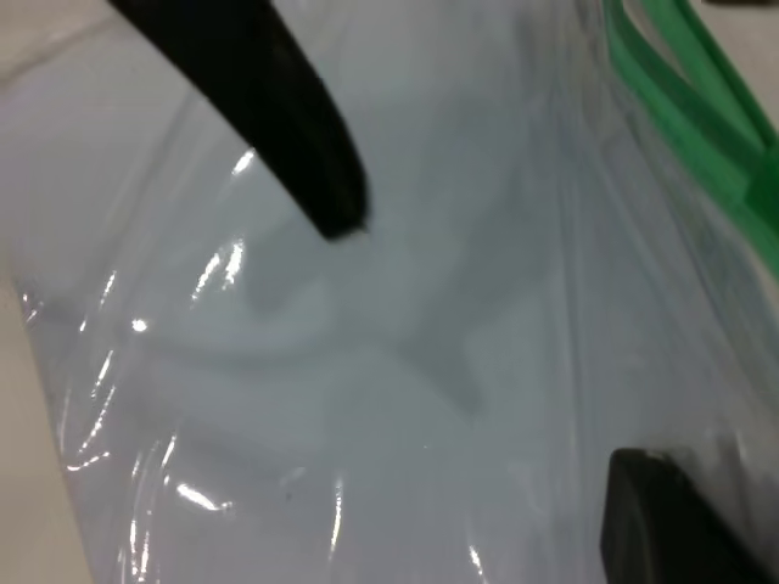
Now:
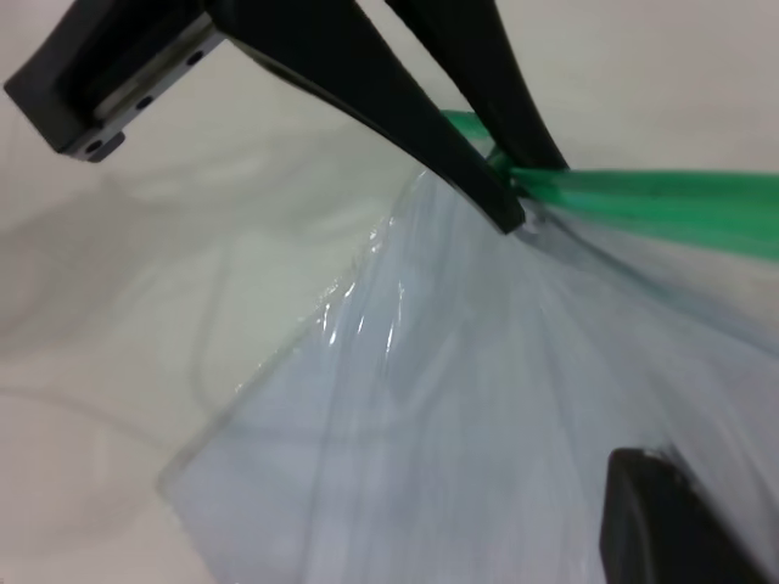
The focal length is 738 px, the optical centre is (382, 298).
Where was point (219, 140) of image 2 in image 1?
out of view
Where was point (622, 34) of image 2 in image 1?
out of view
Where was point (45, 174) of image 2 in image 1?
out of view
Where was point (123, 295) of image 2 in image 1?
out of view
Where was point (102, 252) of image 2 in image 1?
out of view
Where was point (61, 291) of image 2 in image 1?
out of view
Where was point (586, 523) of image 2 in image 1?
[560, 455]
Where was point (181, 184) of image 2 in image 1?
out of view
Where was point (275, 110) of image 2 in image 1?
out of view
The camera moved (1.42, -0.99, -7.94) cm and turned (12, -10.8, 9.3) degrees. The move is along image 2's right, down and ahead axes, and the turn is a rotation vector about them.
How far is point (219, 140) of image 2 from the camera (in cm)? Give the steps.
Same point in image 1: out of view, so can't triangulate
Estimated depth ≈ 45.4 cm
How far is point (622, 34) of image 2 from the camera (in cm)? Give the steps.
Same point in image 1: out of view, so can't triangulate
Estimated depth ≈ 36.3 cm
